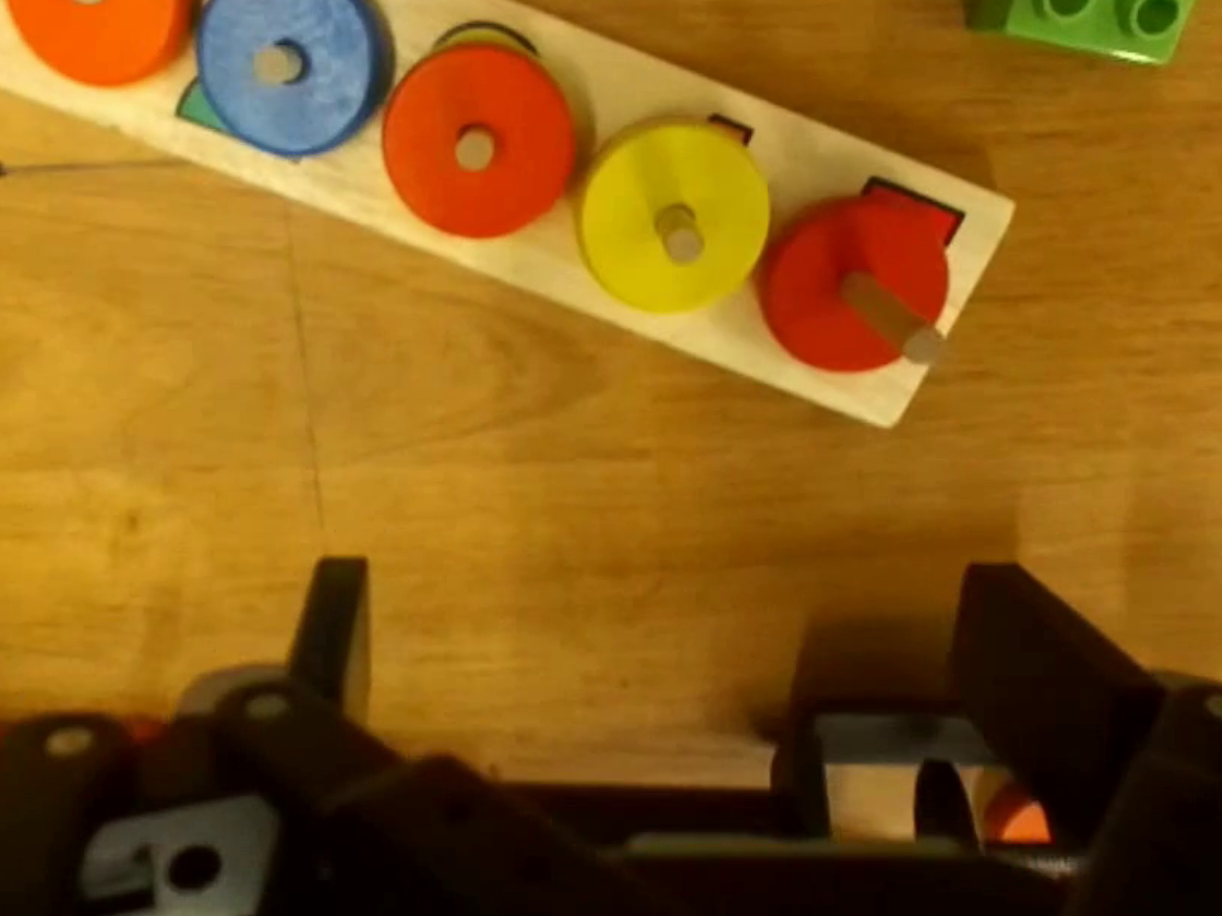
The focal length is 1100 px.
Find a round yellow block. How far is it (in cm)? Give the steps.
Pixel: (672, 210)
Edges: (578, 216), (769, 216)
Size in the image = 769 − 578 = 191 px
Physical size ≈ 3.8 cm
Depth = focal length × physical size / size in the image = 1100 × 3.8 / 191 = 21.9 cm
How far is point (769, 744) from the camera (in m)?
0.29
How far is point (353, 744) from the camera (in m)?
0.11
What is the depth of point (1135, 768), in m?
0.10
